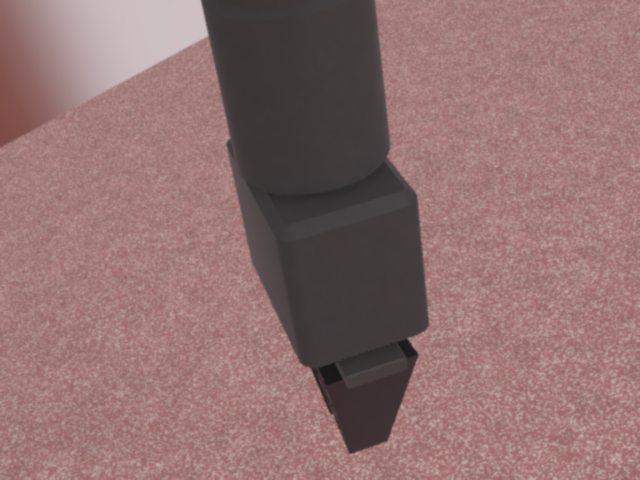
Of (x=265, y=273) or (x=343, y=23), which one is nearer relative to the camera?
(x=343, y=23)

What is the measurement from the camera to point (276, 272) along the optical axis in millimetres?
335

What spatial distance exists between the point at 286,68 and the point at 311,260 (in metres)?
0.062

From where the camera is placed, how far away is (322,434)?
6.505ft

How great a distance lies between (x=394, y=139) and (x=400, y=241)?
2.764 meters

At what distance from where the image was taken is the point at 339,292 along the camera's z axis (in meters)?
0.327

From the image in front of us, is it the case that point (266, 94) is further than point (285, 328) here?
No

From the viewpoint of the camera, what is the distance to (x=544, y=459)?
1.761m

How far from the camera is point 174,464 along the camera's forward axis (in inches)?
79.94

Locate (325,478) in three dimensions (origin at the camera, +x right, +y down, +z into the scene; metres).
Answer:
(0.010, 0.448, 1.873)

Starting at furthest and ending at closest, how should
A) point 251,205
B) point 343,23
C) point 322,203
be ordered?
point 251,205 > point 322,203 > point 343,23

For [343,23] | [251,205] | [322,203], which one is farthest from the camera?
[251,205]

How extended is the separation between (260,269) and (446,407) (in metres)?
1.628

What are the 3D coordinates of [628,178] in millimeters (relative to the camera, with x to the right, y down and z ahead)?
(770, -154, 2489)

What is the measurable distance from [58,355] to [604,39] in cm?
200.3

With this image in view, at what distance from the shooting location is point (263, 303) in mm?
2463

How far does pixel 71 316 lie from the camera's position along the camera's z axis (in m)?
2.676

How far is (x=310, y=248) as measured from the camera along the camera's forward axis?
1.031ft

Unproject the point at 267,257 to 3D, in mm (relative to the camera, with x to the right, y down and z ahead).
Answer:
(-18, 6, 346)

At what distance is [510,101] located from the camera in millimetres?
3066

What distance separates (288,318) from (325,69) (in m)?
0.090

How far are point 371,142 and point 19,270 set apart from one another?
284.5 centimetres
